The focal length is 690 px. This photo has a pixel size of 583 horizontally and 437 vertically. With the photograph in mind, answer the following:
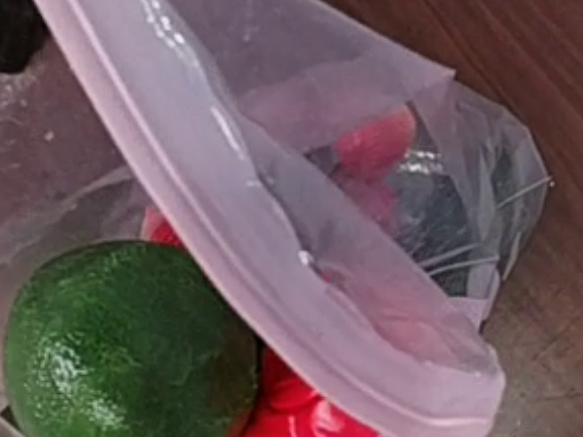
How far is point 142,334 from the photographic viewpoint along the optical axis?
14.8cm

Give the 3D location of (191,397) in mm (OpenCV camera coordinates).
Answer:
(-23, 40, 151)

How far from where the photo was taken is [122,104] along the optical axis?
0.078 m

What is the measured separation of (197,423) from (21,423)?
0.044 meters

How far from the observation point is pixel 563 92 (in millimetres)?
367

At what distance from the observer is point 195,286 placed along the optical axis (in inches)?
6.44

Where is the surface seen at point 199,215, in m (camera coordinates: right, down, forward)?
(-0.011, 0.000, 0.082)

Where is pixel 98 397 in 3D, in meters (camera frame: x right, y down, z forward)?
(-0.042, 0.038, 0.140)

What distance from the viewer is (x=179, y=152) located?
0.080 meters

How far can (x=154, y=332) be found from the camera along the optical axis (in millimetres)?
149

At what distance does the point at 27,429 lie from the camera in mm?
152

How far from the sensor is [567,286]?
33.8cm

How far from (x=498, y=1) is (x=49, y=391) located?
346 millimetres

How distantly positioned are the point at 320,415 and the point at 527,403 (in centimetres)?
18.6

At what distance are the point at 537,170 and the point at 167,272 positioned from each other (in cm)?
25.6

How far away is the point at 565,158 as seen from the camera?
357mm
